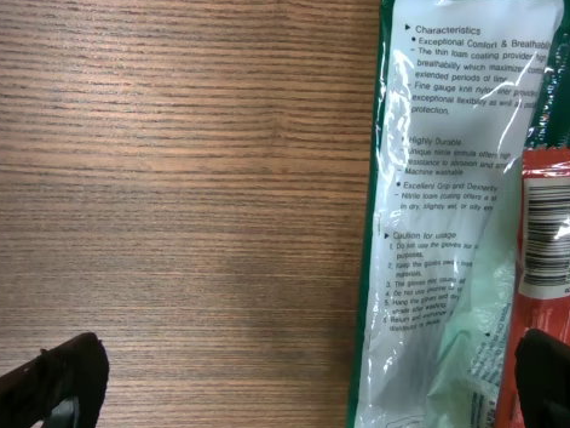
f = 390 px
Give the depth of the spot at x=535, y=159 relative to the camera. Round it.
9 cm
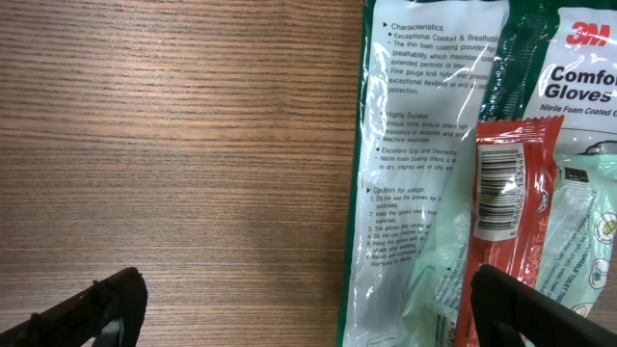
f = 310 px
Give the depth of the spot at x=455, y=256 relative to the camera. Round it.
12 cm
